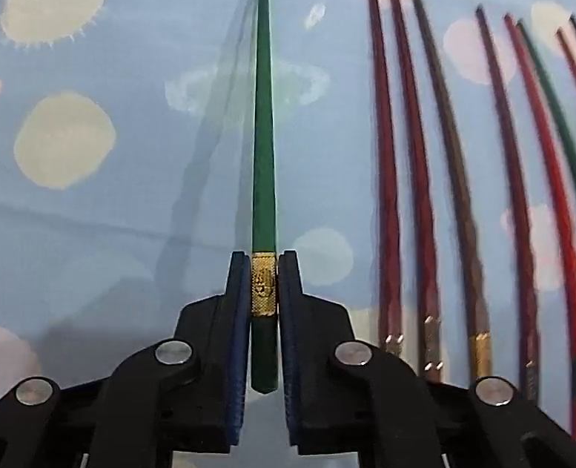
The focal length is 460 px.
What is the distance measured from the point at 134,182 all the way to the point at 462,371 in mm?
153

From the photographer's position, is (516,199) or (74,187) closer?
(74,187)

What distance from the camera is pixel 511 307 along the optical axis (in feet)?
0.589

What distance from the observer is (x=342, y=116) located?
0.200m

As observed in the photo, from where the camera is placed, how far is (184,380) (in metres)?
0.072

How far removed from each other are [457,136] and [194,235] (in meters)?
0.127

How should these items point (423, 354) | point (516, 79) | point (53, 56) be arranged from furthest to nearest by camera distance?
point (516, 79) → point (53, 56) → point (423, 354)

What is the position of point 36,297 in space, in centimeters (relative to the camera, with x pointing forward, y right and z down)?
(15.7, -9.6, 2.9)

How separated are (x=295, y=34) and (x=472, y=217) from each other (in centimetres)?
12.4

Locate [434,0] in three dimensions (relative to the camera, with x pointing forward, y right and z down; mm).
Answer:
(234, 90, -134)

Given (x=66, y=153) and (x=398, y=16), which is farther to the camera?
(x=398, y=16)

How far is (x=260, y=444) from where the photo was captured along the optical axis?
152 millimetres

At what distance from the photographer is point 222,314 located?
0.091m

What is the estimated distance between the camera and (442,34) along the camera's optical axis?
0.738 feet

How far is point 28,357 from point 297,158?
13.6cm

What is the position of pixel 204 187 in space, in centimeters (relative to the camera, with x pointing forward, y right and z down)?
(18.1, -3.4, -1.8)

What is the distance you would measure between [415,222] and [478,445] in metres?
0.136

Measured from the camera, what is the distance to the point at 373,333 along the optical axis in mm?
170

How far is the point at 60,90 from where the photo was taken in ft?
0.610

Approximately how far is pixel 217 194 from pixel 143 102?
0.184ft

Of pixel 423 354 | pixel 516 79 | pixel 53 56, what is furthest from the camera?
pixel 516 79

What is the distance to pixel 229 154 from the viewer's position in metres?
0.187
